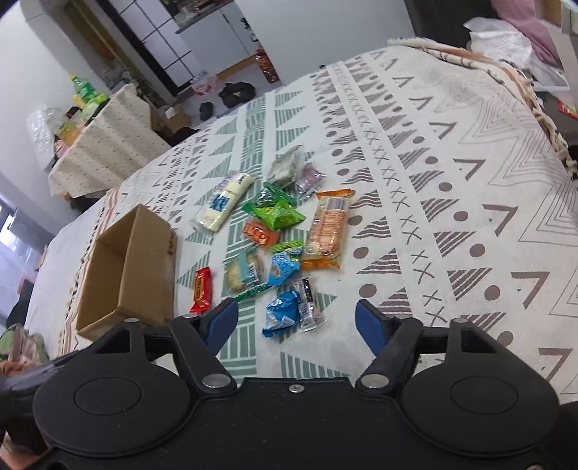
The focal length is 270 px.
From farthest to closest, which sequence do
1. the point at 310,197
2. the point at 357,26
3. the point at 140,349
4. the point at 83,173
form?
the point at 357,26, the point at 83,173, the point at 310,197, the point at 140,349

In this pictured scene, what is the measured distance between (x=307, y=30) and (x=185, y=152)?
111.7 cm

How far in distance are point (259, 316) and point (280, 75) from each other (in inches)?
61.54

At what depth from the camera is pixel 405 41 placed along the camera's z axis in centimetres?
48.8

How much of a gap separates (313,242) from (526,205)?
24.8 cm

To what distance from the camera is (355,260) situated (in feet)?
0.933

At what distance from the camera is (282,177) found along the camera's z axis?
371 millimetres

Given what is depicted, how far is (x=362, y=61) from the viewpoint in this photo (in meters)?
0.520

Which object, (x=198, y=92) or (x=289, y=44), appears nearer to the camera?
(x=289, y=44)

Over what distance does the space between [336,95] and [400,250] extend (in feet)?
1.202

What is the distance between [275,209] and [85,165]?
944mm

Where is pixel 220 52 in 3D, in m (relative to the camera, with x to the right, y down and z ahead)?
(-0.759, -1.860, 2.163)

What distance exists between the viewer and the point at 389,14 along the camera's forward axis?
3.514 ft

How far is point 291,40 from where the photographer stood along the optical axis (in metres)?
1.230

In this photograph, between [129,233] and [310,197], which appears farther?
[129,233]

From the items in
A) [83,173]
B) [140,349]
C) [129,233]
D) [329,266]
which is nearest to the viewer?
[140,349]

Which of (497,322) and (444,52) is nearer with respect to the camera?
(497,322)

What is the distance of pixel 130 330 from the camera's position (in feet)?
0.245

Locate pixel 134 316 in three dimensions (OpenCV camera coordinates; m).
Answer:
(-0.206, 0.101, 0.288)

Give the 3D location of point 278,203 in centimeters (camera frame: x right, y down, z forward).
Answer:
(-2.4, -4.6, 35.8)

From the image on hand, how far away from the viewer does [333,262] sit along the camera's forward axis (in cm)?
28.1

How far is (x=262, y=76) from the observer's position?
1.934 m

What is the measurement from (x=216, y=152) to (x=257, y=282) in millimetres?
393
